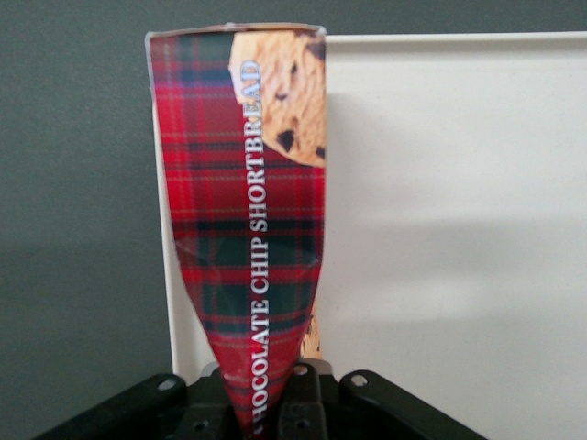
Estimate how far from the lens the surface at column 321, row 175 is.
roughly 0.089 meters
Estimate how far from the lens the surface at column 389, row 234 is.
roughly 0.197 meters
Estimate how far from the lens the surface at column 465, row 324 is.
roughly 0.205 meters
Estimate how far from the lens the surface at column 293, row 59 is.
roughly 0.081 meters
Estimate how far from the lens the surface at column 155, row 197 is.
roughly 0.193 meters
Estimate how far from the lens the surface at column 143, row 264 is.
roughly 0.197 meters
